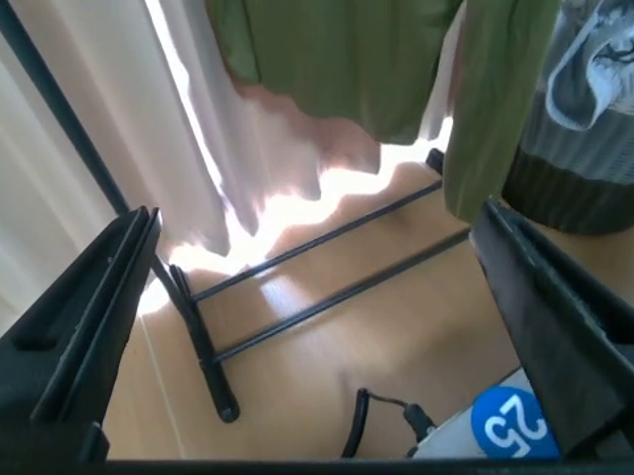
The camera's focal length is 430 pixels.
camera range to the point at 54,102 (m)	0.47
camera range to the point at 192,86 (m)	0.71
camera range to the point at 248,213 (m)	1.00
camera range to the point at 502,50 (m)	0.51
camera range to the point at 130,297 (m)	0.12
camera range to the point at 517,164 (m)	0.99
